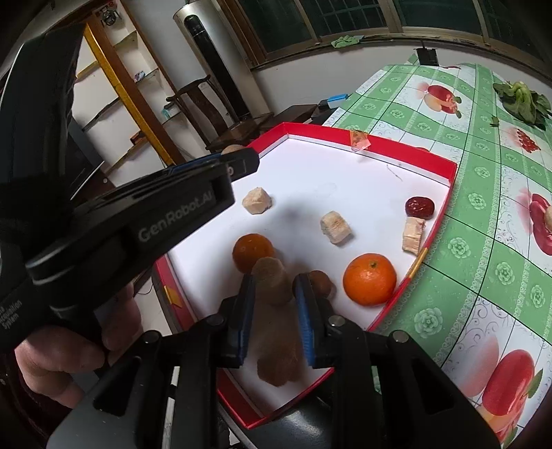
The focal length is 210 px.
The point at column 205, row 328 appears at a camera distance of 2.8 in.
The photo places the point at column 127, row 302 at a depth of 3.3 in.
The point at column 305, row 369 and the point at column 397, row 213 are 5.7 in apart.
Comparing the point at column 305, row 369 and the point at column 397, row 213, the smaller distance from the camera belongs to the point at column 305, row 369.
